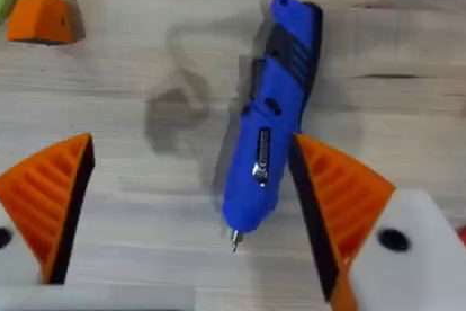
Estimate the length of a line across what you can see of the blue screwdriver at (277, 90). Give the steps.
True span ≈ 23.0 cm
Edge pixels: (233, 248), (303, 2)
Apparent span = √((303 − 233)² + (248 − 2)²) = 256 px
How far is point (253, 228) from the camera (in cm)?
36.0
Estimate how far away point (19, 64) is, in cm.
37.8
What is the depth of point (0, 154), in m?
0.393
